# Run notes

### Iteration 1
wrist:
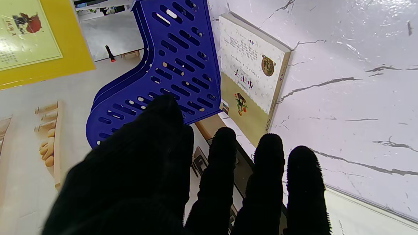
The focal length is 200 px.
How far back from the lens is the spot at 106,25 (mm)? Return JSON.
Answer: {"result_mm": 2475}
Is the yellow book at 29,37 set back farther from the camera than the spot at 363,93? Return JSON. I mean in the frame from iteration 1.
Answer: {"result": true}
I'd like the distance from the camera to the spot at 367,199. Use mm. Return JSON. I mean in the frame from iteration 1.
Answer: {"result_mm": 207}

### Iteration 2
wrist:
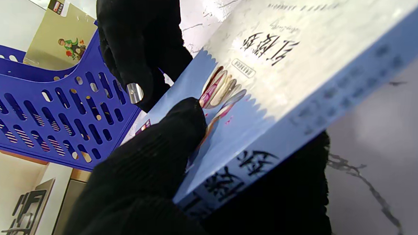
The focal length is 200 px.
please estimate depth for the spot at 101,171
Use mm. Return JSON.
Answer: {"result_mm": 61}
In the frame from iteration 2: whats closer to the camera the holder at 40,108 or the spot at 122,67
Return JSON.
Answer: {"result": "spot at 122,67"}
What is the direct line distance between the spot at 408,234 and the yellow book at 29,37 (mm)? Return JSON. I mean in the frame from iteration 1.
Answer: {"result_mm": 493}
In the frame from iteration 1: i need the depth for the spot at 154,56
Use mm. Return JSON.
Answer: {"result_mm": 381}
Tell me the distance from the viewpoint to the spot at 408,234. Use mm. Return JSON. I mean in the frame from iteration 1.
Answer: {"result_mm": 177}
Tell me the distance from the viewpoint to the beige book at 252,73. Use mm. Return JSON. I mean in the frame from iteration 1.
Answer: {"result_mm": 307}
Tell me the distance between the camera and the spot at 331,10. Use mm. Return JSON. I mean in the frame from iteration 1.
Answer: {"result_mm": 177}
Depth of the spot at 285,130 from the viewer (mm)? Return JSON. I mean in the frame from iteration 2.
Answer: {"result_mm": 63}
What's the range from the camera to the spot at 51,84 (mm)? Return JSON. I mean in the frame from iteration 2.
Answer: {"result_mm": 306}
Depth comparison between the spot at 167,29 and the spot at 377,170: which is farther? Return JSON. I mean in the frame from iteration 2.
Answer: {"result": "spot at 167,29"}
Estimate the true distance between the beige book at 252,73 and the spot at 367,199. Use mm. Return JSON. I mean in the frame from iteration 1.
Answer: {"result_mm": 214}
